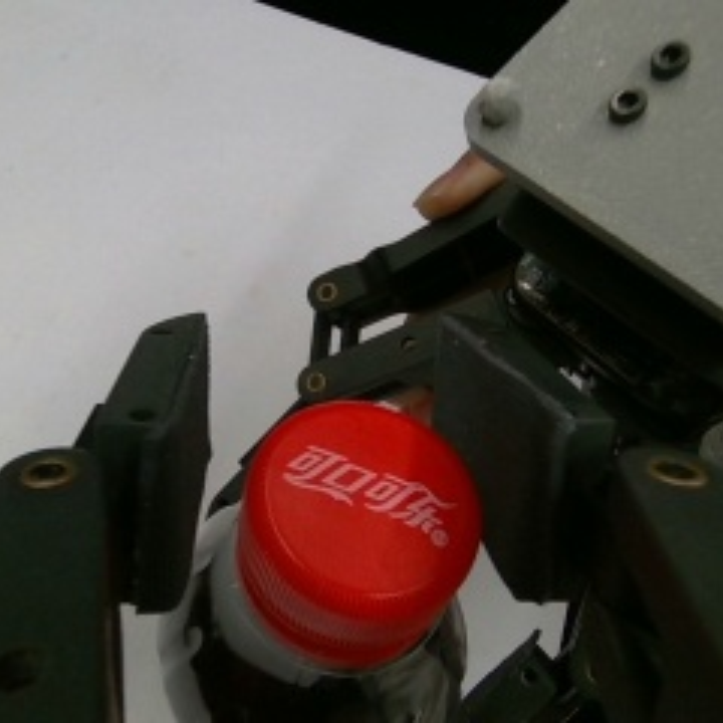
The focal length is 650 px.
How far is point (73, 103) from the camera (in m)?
0.399
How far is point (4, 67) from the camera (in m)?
0.409
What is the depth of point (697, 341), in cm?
10.0
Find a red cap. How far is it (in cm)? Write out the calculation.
Position in the image: (359, 531)
Edges: (285, 641), (416, 422)
Size in the image = √((416 − 285)² + (641 − 422)²) = 255 px
Real size ≈ 3.6 cm
Distance from the camera = focal length × real size / size in the image = 650 × 3.6 / 255 = 9.2 cm
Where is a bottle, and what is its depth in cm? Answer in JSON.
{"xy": [311, 637], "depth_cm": 8.7}
